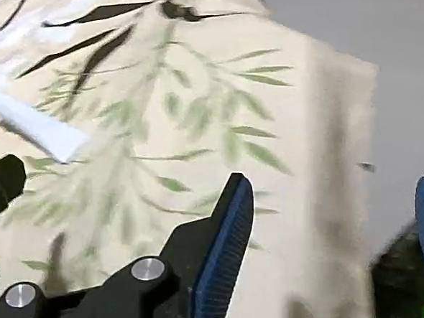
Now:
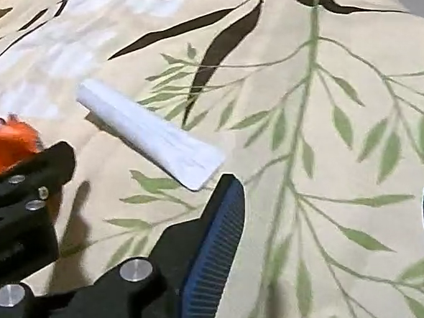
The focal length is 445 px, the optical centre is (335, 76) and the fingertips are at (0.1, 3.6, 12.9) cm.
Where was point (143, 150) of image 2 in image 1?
[33, 140]
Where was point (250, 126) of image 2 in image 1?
[107, 114]
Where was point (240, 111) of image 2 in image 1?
[103, 104]
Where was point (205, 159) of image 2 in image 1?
[74, 140]
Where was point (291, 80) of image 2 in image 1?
[140, 76]
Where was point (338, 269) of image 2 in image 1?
[153, 209]
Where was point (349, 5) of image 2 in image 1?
[205, 14]
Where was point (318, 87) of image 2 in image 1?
[160, 79]
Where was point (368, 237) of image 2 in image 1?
[176, 182]
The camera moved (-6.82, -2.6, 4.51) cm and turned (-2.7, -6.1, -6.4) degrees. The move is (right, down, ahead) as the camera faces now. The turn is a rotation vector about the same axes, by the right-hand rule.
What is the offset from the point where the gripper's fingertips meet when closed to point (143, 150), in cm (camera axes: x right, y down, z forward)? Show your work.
In image 1: (33, 140)
Lens distortion: large, but it has little effect on this depth
Corrected for the turn = (33, 140) rotated by (2.7, 6.1, 6.4) degrees = (95, 86)
Disparity in y = 86 - 150 = -64 px
Pixels from centre = 86 - 76 = 10 px
Depth = (focal length · move down - pixels from centre · move ahead) / disparity = (445 · (-2.6) - 10 · 4.51) / (-64) = (-1157 - 45.1) / (-64) = -1202.1 / (-64) = 18.8 cm
Right of the camera ≈ -8.8 cm
Down from the camera ≈ 3.4 cm
Offset = (right, down, depth) - fingertips = (-8.8, 3.4, 18.8) - (0.1, 3.6, 12.9) = (-8.9, -0.2, 5.9) cm
Between the fingers? no
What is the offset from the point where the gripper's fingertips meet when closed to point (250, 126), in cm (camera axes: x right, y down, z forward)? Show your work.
In image 1: (107, 114)
Lens distortion: too large to triangulate
Depth by eye ≈ 20.3 cm
Right of the camera = (x - centre x) · depth / focal length = (250 - 335) · 20.3 / 445 = -3.9 cm
Down from the camera = (y - centre y) · depth / focal length = (126 - 76) · 20.3 / 445 = 2.3 cm
Offset = (right, down, depth) - fingertips = (-3.9, 2.3, 20.3) - (0.1, 3.6, 12.9) = (-4.0, -1.3, 7.4) cm
Between the fingers? no
